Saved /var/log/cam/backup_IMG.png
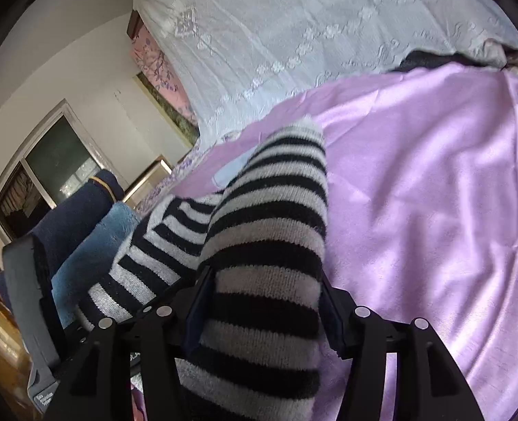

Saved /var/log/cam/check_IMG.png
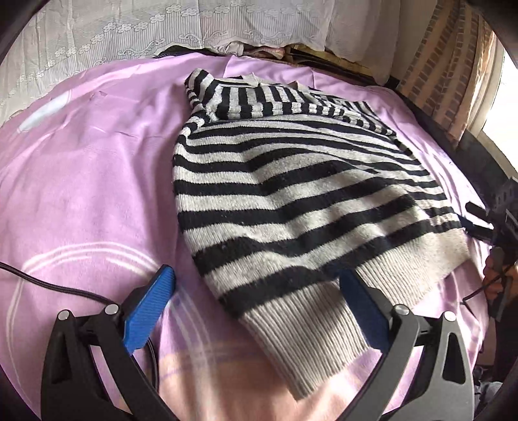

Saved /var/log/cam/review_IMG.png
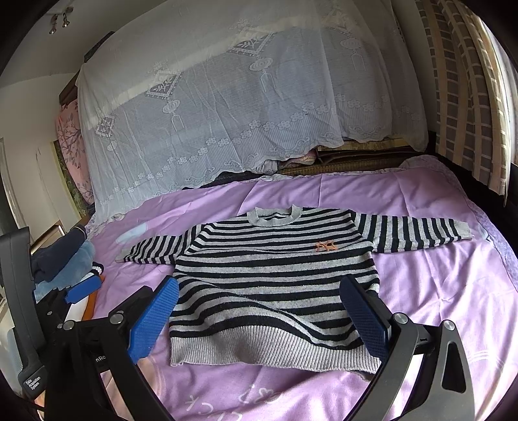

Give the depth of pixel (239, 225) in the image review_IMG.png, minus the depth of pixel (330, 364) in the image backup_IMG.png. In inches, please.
18.6 inches
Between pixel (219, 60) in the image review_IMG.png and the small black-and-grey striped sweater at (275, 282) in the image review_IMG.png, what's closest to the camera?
The small black-and-grey striped sweater at (275, 282) in the image review_IMG.png
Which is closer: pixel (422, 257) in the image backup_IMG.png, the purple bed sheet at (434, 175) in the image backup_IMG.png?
Pixel (422, 257) in the image backup_IMG.png
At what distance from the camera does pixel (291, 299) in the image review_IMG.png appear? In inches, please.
Roughly 12.4 inches
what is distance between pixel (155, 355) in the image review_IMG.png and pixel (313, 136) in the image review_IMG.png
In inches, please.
Roughly 32.6 inches
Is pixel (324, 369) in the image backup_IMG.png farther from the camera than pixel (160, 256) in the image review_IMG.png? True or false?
False
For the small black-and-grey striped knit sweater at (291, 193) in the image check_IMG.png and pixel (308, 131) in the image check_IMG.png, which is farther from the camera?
Pixel (308, 131) in the image check_IMG.png
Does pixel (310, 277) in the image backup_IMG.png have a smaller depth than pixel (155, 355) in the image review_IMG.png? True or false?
True
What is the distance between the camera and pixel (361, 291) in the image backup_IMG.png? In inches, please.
Roughly 4.6 inches
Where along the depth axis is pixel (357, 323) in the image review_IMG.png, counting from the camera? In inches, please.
Roughly 3.4 inches
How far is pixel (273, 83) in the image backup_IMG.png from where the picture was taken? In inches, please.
Roughly 24.3 inches
